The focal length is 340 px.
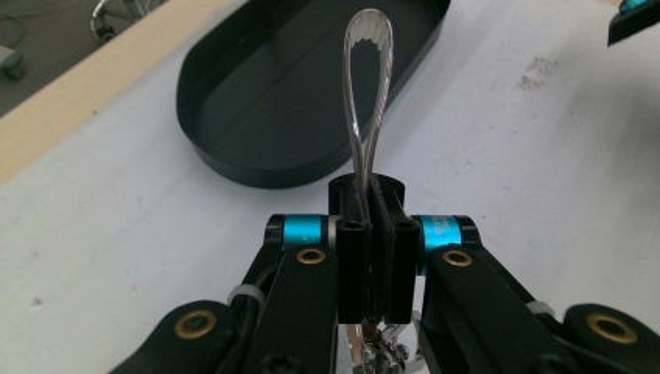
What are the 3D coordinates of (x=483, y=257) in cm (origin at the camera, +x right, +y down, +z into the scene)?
(3.2, 1.5, 7.1)

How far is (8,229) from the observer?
23.2 cm

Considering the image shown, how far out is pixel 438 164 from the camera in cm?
26.1

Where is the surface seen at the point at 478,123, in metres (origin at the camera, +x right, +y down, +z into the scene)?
(0.123, -0.052, 0.280)

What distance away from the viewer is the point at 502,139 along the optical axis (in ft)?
0.896

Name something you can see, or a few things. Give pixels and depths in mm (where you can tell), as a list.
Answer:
- clear ribbed loop strap [369, 86]
- tray [257, 109]: 279 mm

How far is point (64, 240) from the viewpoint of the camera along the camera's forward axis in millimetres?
229

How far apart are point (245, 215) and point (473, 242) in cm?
18.5

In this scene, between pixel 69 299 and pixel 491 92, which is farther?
pixel 491 92

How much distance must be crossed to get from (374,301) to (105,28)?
1.416m

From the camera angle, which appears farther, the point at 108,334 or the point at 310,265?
the point at 108,334

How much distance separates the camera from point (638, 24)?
0.804ft

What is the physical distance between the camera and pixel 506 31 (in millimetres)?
332

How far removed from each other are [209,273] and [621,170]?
31.7 cm

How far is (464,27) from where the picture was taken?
0.334m

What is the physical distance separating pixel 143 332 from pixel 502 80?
0.340 meters

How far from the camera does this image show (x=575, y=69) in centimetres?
31.1

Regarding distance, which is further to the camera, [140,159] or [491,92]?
[491,92]
